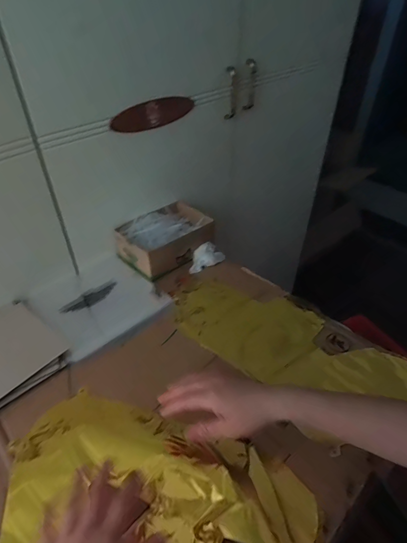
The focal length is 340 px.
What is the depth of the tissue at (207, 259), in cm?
72.3
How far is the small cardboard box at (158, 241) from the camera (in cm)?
73.9
